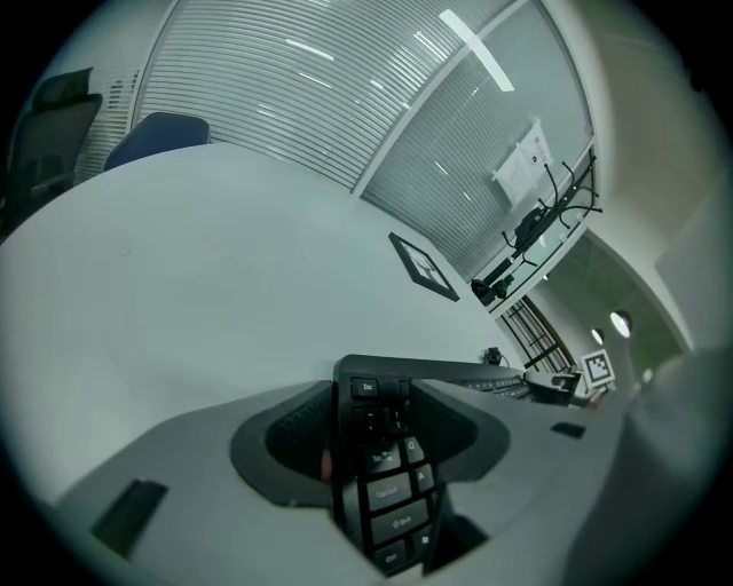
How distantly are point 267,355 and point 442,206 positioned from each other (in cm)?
93.7

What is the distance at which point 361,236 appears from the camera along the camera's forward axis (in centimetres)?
33.6

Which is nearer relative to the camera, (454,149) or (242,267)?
(242,267)

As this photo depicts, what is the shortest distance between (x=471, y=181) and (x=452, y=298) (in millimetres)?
716

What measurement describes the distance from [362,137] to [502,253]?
1.182 m

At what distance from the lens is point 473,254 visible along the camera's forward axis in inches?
40.98

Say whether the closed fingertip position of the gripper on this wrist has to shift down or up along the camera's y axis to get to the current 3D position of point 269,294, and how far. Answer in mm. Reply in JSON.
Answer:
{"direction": "up", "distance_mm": 53}

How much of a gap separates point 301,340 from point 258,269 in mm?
78

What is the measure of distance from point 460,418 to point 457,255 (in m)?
1.142

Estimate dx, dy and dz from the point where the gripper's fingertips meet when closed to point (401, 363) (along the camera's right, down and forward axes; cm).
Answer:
(1.7, 0.0, 1.4)

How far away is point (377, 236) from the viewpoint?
0.396 metres

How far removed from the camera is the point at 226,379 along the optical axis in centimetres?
7.3

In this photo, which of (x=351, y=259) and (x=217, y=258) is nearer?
(x=217, y=258)

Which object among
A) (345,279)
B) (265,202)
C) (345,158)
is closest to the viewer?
(345,279)

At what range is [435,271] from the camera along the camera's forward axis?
0.442 metres

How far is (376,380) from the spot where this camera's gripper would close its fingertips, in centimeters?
0.7

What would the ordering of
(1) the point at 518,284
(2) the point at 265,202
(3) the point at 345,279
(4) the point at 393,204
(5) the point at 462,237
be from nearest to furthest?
(3) the point at 345,279
(2) the point at 265,202
(4) the point at 393,204
(5) the point at 462,237
(1) the point at 518,284

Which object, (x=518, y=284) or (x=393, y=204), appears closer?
(x=393, y=204)

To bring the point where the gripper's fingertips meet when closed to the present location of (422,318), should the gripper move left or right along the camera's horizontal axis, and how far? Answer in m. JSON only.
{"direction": "right", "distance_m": 0.069}

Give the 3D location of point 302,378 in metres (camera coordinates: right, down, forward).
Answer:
(-0.043, 0.055, 0.100)

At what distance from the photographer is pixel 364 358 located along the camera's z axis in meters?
0.118

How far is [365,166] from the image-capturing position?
1.926ft

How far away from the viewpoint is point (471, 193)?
733mm

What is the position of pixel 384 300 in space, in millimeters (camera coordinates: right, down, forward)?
(20, 8, 218)

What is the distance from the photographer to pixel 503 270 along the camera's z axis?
2.517ft

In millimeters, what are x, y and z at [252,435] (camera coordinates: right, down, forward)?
(-41, 50, 43)

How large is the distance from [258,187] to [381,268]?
273mm
